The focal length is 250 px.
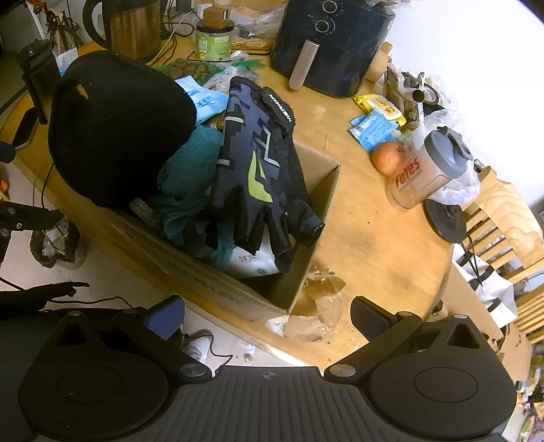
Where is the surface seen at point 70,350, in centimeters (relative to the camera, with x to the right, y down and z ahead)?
(-6.2, 3.6, 5.6)

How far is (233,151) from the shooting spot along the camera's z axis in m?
0.155

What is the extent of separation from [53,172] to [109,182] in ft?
1.130

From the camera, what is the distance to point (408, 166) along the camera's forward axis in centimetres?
39.9

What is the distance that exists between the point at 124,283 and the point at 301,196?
0.976m

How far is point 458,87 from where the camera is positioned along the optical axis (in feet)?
1.876

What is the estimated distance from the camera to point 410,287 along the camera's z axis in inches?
15.75

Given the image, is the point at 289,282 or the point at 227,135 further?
the point at 289,282

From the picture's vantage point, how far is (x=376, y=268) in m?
0.400

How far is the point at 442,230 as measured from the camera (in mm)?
453

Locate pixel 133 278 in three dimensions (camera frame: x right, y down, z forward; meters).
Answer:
(-0.564, 0.177, 0.957)

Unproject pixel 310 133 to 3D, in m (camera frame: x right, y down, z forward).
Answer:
(0.085, -0.210, 0.488)

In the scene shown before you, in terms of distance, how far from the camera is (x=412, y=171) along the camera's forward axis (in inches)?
15.14

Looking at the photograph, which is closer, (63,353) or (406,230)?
(63,353)

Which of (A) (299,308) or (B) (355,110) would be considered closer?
(A) (299,308)

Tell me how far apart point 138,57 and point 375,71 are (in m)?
0.682

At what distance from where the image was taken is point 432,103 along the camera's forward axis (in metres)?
0.471

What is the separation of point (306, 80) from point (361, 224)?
0.375 m

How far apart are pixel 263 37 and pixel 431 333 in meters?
0.818

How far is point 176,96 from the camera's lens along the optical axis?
15.4cm

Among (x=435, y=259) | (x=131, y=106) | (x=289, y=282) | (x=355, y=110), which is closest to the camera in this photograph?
(x=131, y=106)

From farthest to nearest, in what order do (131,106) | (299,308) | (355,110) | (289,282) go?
1. (355,110)
2. (299,308)
3. (289,282)
4. (131,106)

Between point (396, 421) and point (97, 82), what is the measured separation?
0.199 meters
